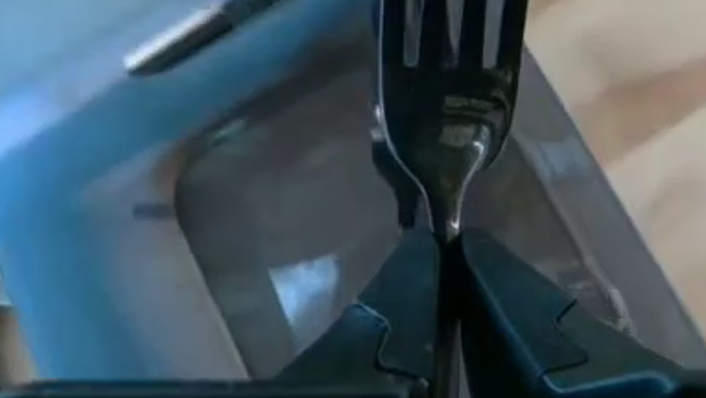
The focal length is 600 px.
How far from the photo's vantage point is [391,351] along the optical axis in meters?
0.063

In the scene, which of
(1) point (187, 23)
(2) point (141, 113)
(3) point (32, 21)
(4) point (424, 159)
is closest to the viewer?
(4) point (424, 159)

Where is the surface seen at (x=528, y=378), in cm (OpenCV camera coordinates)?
(1.8, 1.8, 6.2)

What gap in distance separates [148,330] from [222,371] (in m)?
0.031

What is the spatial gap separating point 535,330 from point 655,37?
169 mm

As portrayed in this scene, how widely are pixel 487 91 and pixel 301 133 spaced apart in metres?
0.126

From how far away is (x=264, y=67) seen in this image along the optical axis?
20.5cm

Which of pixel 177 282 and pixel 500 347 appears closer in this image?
pixel 500 347

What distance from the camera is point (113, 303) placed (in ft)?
0.733

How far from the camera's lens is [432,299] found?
0.075m

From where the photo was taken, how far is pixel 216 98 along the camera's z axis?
21.2cm

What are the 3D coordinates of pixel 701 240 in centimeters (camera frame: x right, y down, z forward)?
(11.5, 1.4, 19.0)

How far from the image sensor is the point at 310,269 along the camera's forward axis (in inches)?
8.54

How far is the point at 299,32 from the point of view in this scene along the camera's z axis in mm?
191

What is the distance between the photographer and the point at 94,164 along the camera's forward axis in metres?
0.219

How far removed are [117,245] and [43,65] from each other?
0.265 ft

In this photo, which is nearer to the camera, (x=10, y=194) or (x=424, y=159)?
(x=424, y=159)

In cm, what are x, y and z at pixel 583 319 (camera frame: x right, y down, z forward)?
(2.7, 1.4, 6.9)

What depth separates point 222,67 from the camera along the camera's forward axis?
0.201 m

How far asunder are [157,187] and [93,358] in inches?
2.46

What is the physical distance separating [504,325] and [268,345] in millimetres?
161

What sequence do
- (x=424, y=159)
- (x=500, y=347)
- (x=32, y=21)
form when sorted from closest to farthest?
(x=500, y=347) → (x=424, y=159) → (x=32, y=21)

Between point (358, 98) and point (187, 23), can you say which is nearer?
point (187, 23)
